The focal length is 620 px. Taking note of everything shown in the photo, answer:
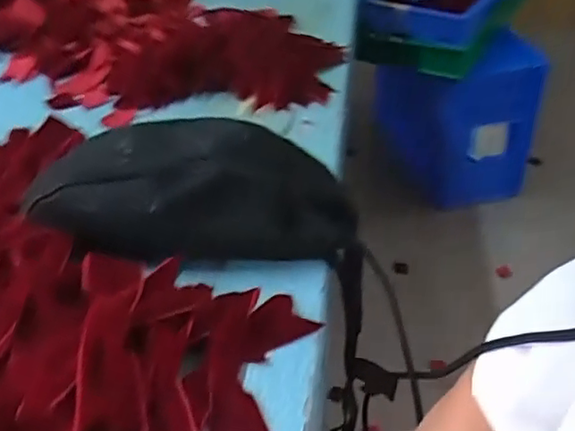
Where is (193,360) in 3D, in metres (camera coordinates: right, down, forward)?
(-0.069, 0.107, 0.454)

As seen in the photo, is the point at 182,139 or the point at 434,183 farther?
the point at 434,183

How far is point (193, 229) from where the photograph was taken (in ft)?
1.600

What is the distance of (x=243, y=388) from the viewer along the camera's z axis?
1.395 feet

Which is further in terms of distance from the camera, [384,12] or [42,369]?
[384,12]

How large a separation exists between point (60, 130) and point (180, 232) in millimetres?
221

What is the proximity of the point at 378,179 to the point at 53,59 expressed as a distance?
813 millimetres

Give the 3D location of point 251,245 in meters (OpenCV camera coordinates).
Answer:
(-0.029, 0.025, 0.506)

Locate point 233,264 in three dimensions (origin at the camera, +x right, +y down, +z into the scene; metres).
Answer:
(-0.045, 0.041, 0.515)

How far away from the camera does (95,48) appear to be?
0.833m

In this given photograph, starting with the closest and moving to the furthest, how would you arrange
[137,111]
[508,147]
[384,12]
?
[137,111], [384,12], [508,147]

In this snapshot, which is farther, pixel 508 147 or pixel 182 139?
pixel 508 147

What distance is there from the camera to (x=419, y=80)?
128.7 cm

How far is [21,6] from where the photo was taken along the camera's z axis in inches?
32.82

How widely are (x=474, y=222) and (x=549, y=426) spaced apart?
1.391 metres

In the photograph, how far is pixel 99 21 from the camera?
34.57 inches

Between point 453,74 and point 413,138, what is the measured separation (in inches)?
6.50

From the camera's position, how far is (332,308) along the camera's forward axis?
1.796 feet

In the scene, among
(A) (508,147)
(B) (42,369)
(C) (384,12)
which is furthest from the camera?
(A) (508,147)

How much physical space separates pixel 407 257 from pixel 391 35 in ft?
1.751

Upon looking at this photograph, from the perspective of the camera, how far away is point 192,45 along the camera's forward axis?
769mm

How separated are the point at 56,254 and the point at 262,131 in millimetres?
210

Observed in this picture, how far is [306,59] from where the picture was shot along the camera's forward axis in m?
0.771
